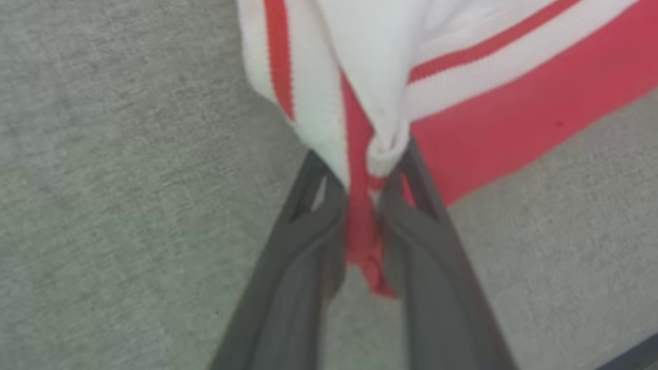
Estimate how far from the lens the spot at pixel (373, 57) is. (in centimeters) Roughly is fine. ~11 centimeters
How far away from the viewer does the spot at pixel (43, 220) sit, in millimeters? ~136 millimeters
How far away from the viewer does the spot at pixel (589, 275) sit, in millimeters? ~156 millimeters
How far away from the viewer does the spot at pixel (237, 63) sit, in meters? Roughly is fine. ~0.13 meters
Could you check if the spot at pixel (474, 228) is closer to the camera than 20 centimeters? yes
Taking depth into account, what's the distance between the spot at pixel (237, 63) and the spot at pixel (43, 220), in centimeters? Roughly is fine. ~6 centimeters
